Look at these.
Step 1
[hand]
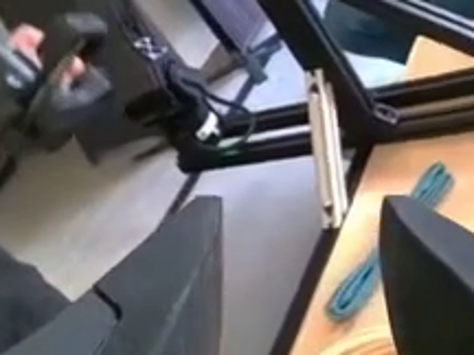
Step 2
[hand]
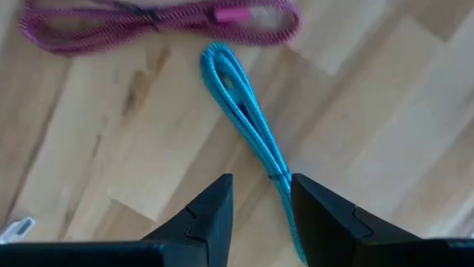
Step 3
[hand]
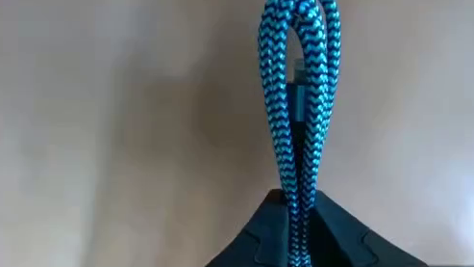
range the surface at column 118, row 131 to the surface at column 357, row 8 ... 8.9 cm
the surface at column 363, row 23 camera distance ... 10.0 cm
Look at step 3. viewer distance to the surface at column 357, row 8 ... 9.8 cm
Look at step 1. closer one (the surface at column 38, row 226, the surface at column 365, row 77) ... the surface at column 365, row 77
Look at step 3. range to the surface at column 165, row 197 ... 12.2 cm
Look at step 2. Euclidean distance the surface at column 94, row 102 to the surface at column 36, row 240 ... 11.4 cm
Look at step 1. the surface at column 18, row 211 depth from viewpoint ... 354.9 cm
